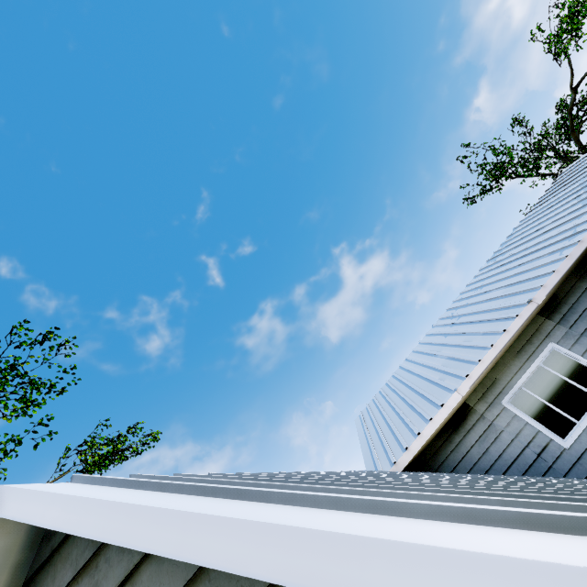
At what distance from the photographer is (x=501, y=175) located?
17.4 meters

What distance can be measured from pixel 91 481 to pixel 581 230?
1112 centimetres

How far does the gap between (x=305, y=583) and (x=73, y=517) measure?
4.05 ft

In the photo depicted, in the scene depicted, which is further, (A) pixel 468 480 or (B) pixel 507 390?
(B) pixel 507 390

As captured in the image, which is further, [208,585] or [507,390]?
[507,390]

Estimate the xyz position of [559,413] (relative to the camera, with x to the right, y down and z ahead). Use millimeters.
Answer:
(6142, 2759, 6766)

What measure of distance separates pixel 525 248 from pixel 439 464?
26.8ft

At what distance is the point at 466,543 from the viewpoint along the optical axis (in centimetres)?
75

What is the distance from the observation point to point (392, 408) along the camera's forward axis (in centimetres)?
1048

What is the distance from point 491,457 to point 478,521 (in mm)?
7874

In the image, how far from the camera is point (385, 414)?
34.3 feet

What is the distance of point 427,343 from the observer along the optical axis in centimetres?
1254

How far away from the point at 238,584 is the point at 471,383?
779cm

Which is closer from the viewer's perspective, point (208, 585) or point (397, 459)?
point (208, 585)

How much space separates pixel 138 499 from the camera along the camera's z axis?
1.38m

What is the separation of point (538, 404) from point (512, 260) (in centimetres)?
586

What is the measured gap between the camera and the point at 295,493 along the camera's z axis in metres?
1.34

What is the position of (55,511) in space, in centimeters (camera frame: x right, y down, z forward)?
(-119, 109, 147)

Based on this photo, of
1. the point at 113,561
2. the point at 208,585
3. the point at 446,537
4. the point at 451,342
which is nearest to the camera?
the point at 446,537

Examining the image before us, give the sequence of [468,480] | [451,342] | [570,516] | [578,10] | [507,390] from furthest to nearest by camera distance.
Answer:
[578,10], [451,342], [507,390], [468,480], [570,516]

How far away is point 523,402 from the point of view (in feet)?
23.5

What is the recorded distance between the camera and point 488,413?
7379 mm

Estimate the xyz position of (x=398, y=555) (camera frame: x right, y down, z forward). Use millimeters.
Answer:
(267, 667, 747)
